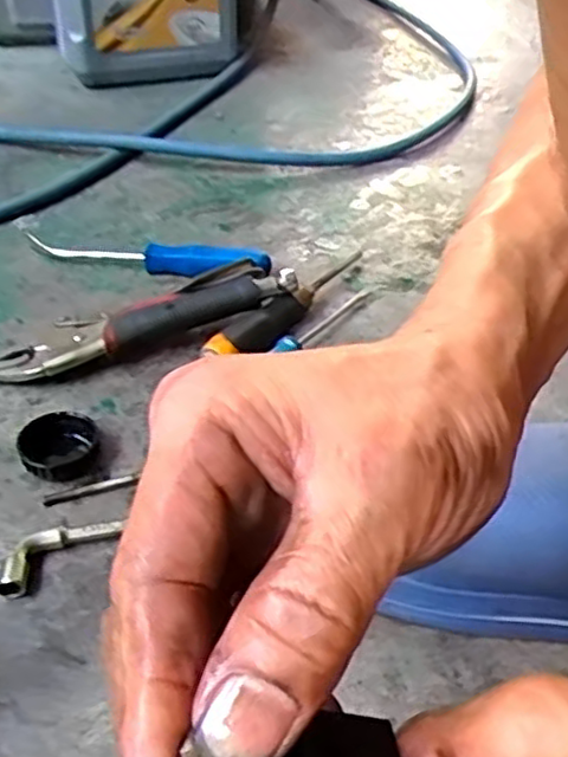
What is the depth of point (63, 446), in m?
0.463
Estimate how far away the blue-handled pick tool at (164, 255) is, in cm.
63.3
